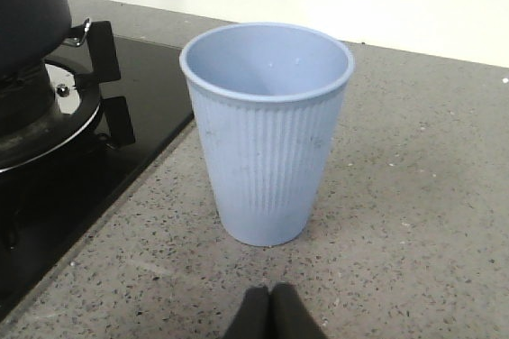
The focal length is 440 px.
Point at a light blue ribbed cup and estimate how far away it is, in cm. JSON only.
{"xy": [267, 82], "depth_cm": 25.7}
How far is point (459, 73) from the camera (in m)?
0.433
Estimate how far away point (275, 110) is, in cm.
18.6
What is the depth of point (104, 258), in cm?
25.1
